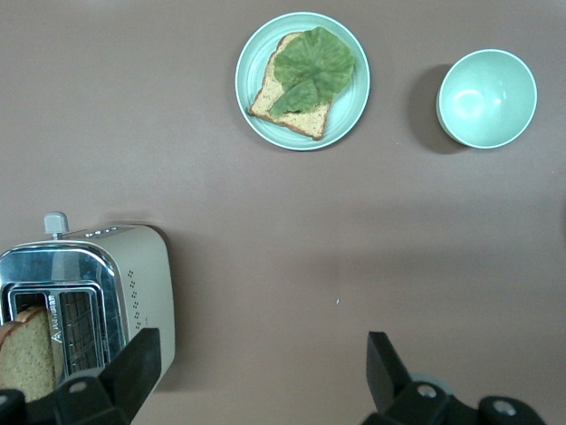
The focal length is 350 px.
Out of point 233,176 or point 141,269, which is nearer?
point 141,269

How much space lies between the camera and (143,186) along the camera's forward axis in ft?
1.843

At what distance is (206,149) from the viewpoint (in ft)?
1.817

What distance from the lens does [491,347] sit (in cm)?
56.9

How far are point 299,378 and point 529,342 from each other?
385 millimetres

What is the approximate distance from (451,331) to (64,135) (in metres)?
0.700

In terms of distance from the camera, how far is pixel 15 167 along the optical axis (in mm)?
564

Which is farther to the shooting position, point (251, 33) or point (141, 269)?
point (251, 33)

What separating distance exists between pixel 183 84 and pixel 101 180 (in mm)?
201

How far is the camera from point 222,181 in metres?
0.558

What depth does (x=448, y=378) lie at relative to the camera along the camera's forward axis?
575 mm

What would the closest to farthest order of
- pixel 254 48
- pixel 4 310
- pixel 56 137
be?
pixel 4 310, pixel 254 48, pixel 56 137

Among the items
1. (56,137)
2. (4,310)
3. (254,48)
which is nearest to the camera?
(4,310)

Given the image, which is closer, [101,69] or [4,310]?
[4,310]

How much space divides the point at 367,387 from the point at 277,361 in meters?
0.157

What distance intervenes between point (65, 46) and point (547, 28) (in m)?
0.734

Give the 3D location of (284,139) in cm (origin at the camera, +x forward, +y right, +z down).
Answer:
(53.7, 0.3, -11.2)

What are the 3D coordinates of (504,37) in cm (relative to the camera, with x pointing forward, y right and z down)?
(52.7, 33.6, -26.4)

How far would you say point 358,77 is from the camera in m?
0.524

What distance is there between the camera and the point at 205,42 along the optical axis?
1.769ft

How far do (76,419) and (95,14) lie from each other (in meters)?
0.622

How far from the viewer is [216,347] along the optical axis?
0.582m

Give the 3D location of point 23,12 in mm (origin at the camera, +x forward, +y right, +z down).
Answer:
(543, -397, -306)
